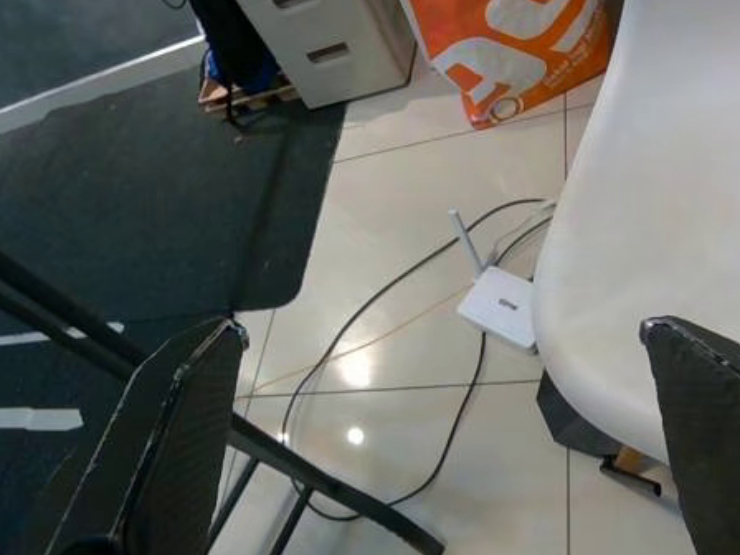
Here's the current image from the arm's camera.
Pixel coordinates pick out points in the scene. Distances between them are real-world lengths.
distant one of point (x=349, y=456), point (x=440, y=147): point (x=440, y=147)
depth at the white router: 99.5 centimetres
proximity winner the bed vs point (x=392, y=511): not in view
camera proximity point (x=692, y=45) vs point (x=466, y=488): point (x=692, y=45)
